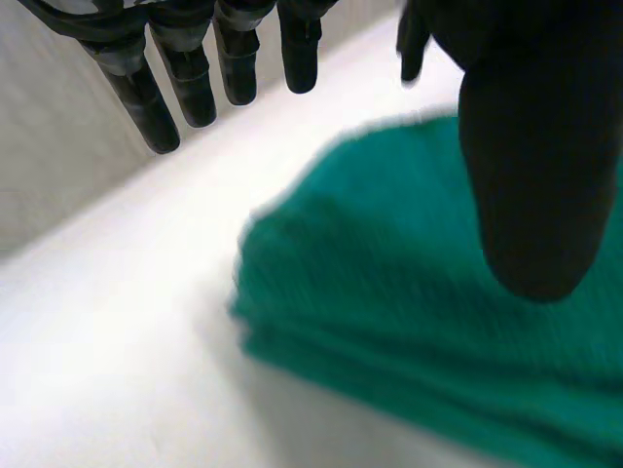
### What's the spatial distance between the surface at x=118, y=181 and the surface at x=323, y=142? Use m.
0.397 m.

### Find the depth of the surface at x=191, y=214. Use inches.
15.8 in.

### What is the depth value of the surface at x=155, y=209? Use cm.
46.2 cm.

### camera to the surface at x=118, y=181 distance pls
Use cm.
62.5 cm.

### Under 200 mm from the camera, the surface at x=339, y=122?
No.

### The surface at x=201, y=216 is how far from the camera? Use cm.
38.6 cm.

